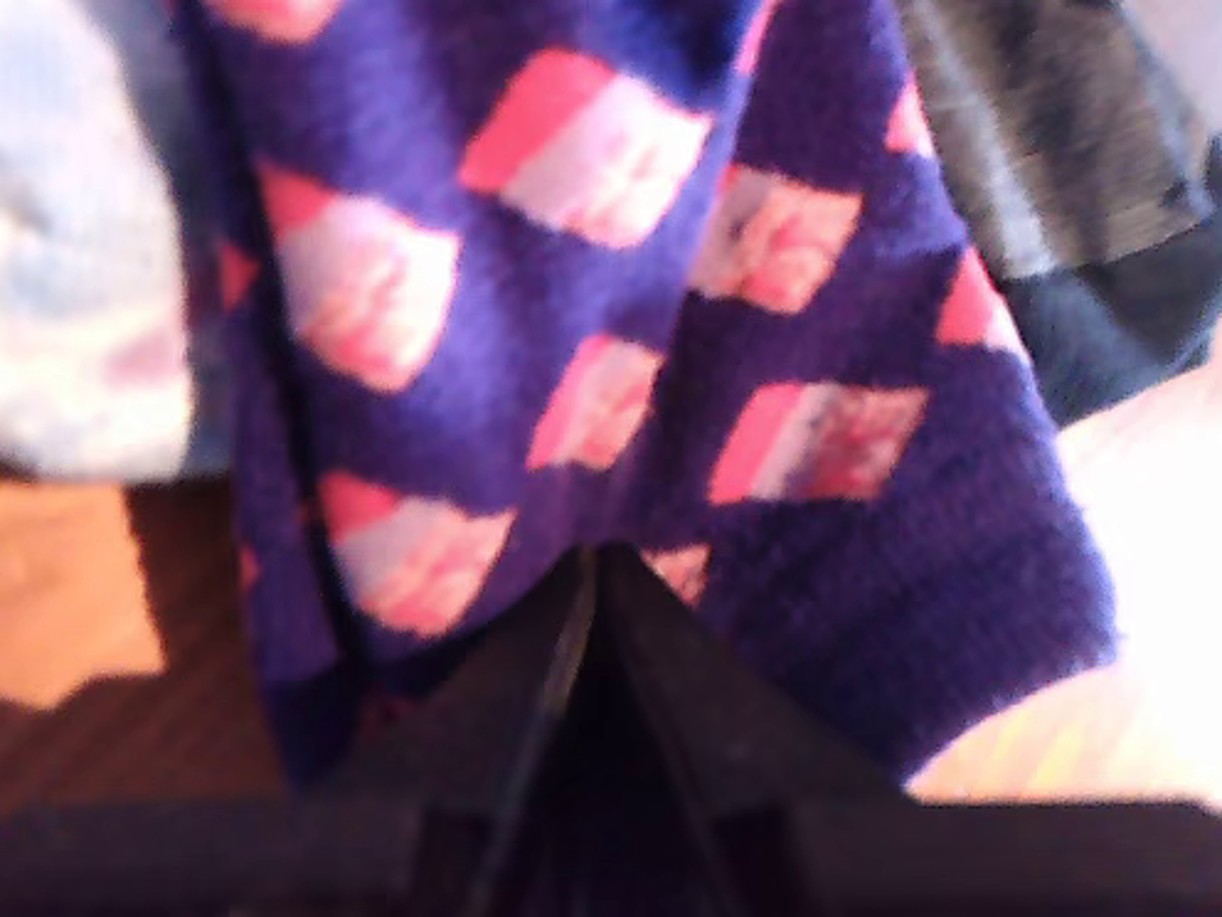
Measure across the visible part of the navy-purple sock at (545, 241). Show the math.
Actual size ≈ 7.6 cm
Edge pixels: (228, 306), (934, 163)
Apparent size = √((934 − 228)² + (306 − 163)²) = 720 px
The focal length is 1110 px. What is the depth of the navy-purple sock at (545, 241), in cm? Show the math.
Depth = focal length × actual size / apparent size = 1110 × 7.6 / 720 = 11.7 cm
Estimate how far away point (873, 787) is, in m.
0.079
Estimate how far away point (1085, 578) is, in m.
0.115
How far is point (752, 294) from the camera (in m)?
0.123
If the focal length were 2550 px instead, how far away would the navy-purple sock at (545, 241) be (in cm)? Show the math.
Depth = focal length × actual size / apparent size = 2550 × 7.6 / 720 = 26.9 cm
